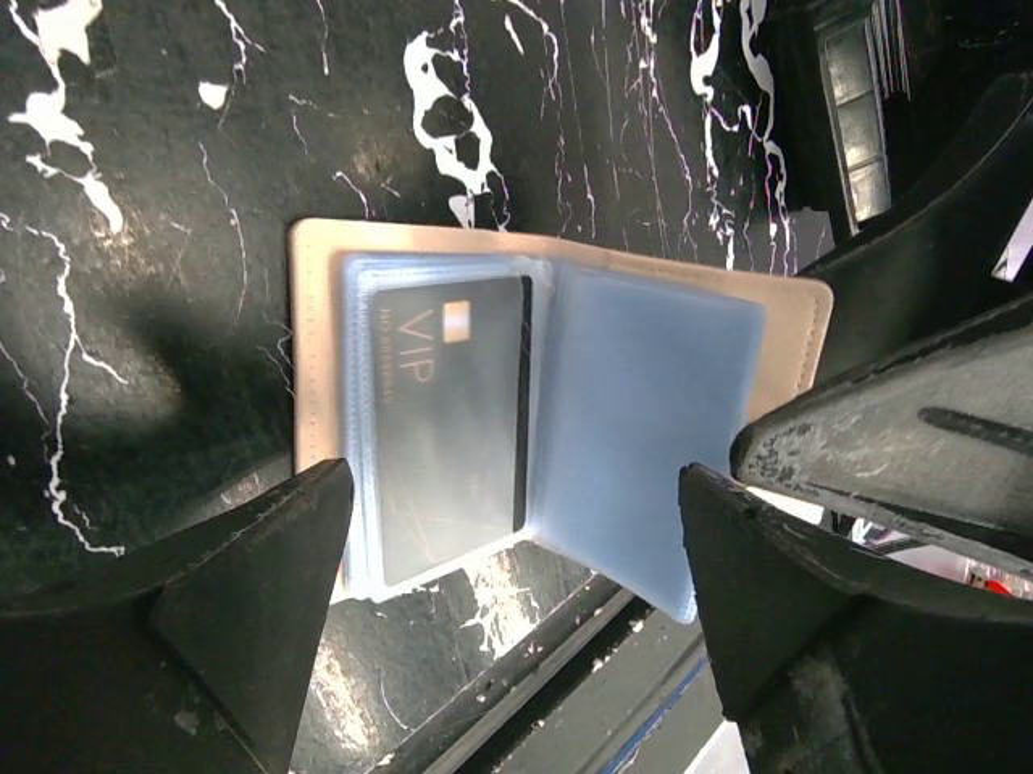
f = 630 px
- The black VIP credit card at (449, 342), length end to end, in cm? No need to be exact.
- 9 centimeters
